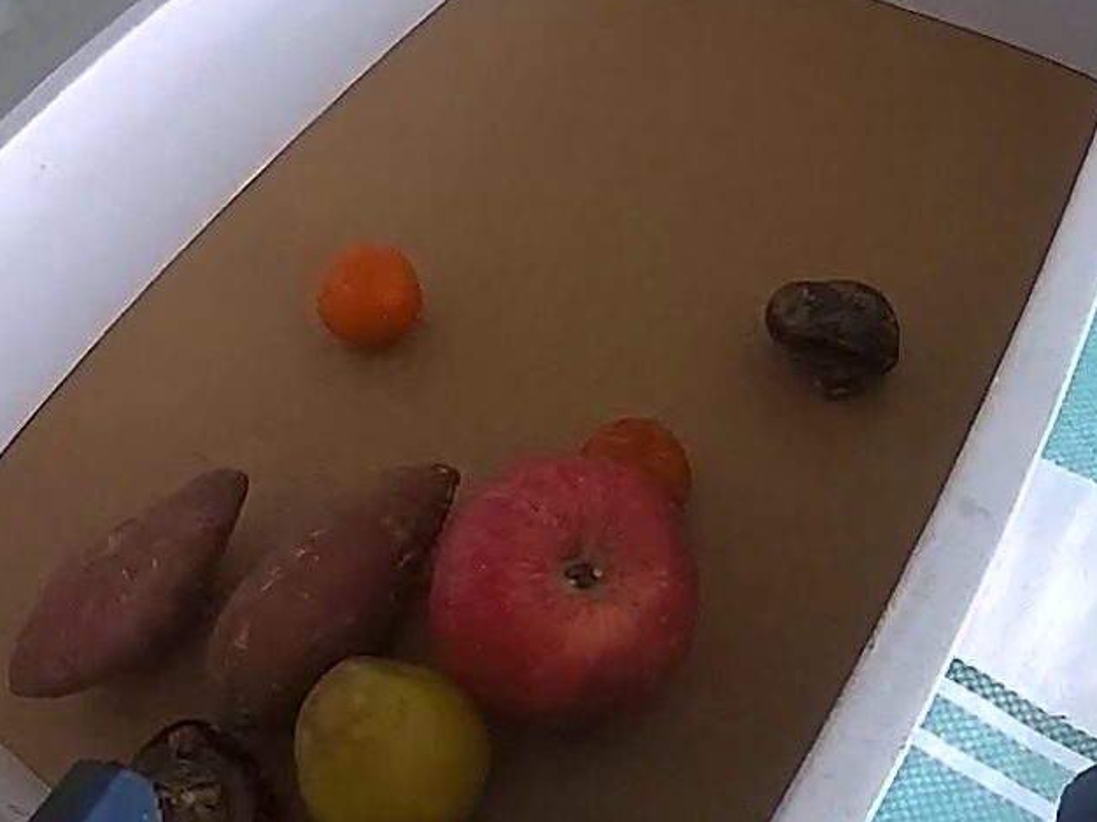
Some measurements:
x, y, z in centimeters of the red apple relative to the camera (x right, y down, z forward)? -> (-0.9, 3.0, 24.9)
Write the position of the tangerine relative to the camera as x, y, z, in centimeters, using the axes x right, y down, z forward. -> (-7.4, -5.3, 33.8)
